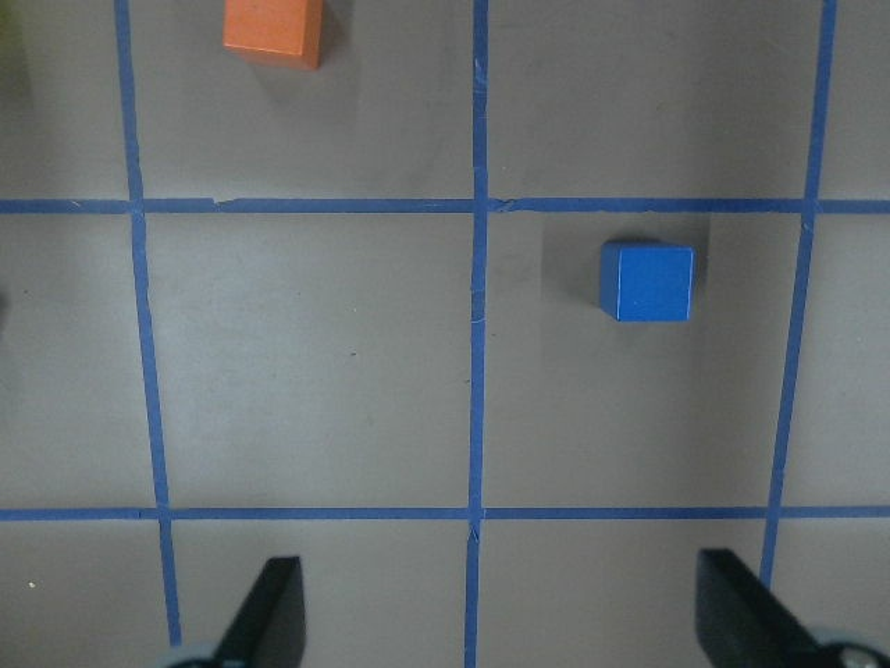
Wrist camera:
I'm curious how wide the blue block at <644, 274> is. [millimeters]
60
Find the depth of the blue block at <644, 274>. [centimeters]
42.2
